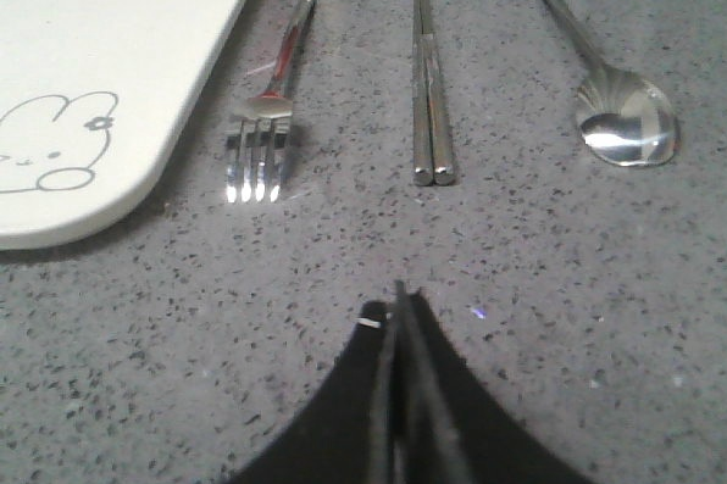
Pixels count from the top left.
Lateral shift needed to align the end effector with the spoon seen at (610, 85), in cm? right 8.9
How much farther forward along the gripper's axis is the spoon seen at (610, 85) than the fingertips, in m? 0.151
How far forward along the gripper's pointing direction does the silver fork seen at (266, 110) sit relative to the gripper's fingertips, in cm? 13.1
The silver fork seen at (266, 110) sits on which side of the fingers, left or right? left
